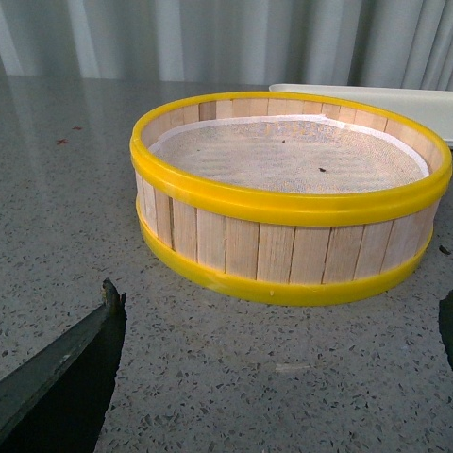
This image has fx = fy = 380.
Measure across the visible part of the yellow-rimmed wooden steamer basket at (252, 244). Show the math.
Real span ≈ 17.7 cm
Opposite edges: (137, 182), (434, 215)
Span in pixels = √((434 - 137)² + (215 - 182)²) = 299 px
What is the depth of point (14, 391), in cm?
6.5
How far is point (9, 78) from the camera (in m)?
0.682
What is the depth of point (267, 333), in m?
0.192
